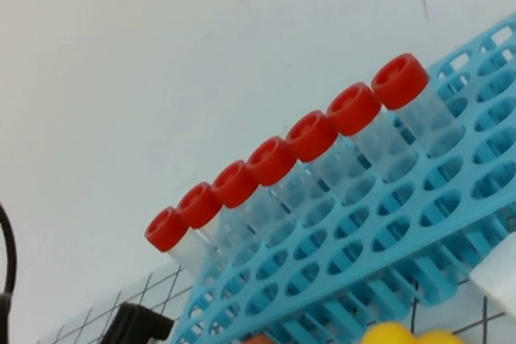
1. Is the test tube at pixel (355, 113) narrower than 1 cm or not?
no
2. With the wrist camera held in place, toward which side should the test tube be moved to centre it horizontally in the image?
left
